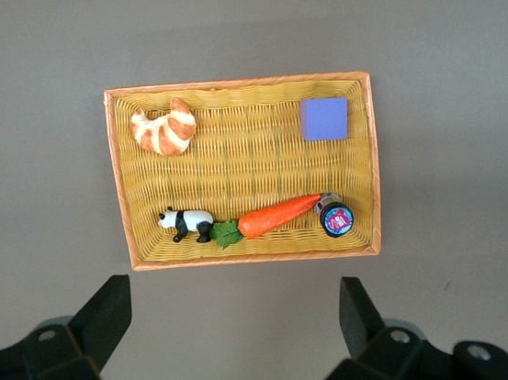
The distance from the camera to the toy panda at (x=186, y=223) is 22.9 inches.
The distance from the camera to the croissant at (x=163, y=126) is 21.5 inches.
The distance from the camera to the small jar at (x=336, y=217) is 20.6 inches.
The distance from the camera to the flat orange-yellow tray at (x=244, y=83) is 20.7 inches.
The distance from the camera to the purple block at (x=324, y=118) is 20.6 inches.
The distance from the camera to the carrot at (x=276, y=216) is 22.9 inches.
